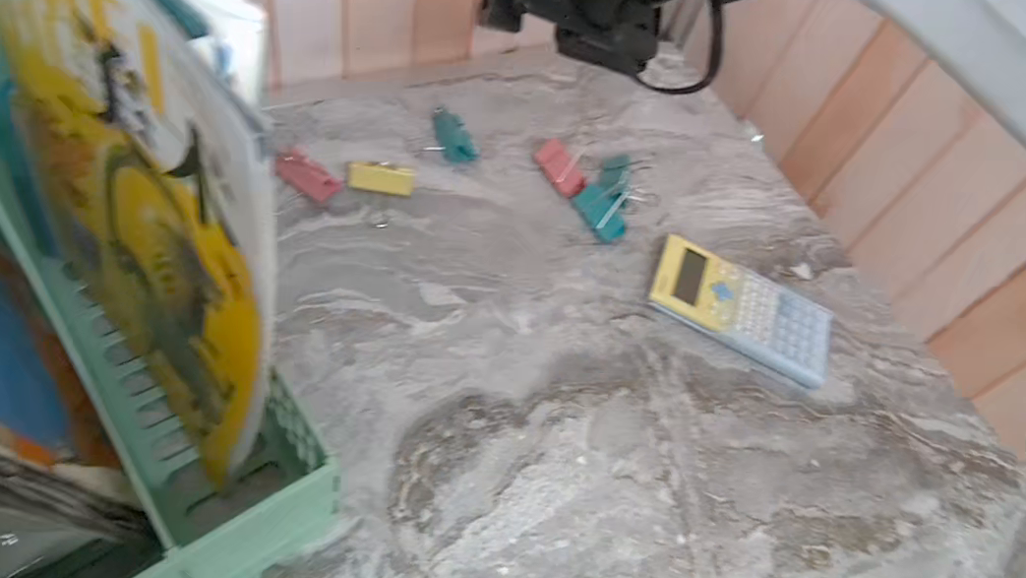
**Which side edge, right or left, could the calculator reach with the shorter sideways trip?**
right

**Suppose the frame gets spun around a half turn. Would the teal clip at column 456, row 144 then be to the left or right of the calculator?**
right

